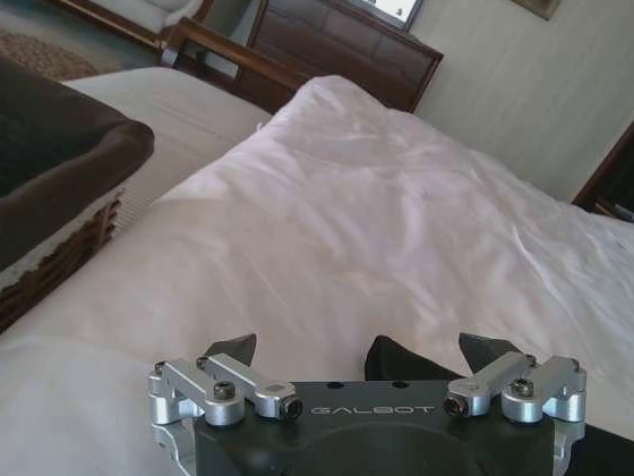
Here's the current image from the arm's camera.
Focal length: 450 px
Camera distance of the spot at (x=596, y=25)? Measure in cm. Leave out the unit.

296.0

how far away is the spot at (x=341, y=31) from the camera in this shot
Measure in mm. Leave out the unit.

2716

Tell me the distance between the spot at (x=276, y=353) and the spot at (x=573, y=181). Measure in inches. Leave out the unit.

148.5

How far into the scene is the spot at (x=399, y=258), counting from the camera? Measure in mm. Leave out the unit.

475

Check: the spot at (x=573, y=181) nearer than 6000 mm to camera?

Yes.

